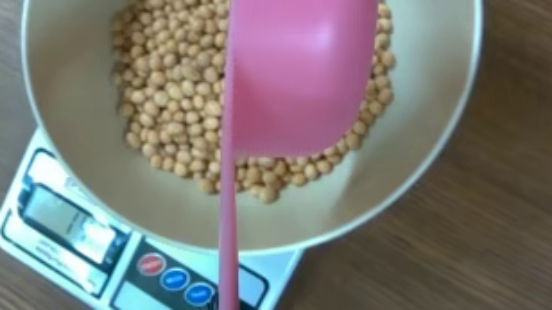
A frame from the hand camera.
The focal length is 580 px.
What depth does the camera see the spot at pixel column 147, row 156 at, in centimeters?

26 cm

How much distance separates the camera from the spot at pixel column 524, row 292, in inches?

11 in

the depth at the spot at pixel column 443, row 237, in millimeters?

293 mm

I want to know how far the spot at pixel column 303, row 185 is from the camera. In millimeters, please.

256 mm

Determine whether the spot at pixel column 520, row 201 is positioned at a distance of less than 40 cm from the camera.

Yes

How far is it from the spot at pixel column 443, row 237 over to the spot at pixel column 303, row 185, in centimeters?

8 cm

